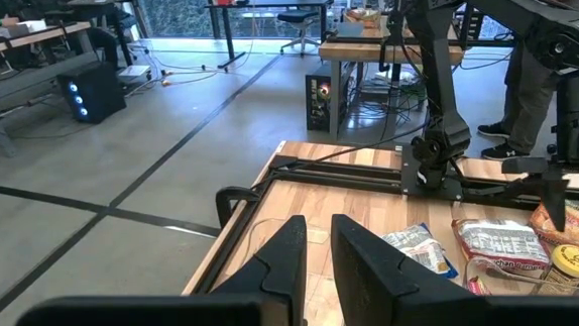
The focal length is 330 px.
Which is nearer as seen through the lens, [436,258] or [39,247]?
[436,258]

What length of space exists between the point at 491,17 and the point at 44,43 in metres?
3.904

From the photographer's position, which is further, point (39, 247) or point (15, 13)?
point (15, 13)

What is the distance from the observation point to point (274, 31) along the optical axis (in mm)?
5072

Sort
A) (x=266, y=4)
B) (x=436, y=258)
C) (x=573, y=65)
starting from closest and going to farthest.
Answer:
(x=573, y=65)
(x=436, y=258)
(x=266, y=4)

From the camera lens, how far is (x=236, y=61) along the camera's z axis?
15.920ft

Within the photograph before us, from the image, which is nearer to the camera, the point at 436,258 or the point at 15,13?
the point at 436,258

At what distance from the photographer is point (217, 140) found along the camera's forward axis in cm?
283.5

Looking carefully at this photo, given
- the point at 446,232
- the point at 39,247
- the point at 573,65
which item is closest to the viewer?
the point at 573,65

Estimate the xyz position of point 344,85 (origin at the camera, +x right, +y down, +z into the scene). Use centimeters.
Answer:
(43.4, -61.1, 258.9)

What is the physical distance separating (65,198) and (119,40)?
111.40 inches

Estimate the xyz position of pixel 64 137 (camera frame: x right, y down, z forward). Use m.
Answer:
(-2.128, -0.238, 3.084)

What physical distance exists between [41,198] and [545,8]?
280.9 centimetres

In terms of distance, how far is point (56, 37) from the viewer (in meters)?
3.246

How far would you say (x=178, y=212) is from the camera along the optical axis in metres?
2.064

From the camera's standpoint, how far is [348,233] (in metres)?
0.089

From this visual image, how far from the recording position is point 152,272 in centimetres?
166.4

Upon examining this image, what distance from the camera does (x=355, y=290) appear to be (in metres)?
0.079

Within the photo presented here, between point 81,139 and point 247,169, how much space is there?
1.745 m

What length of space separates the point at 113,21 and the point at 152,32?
1.512m

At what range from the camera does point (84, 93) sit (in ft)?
10.382

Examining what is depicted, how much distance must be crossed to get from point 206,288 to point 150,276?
4.247ft

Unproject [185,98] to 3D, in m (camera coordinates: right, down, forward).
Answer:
(-1.180, -0.729, 3.723)
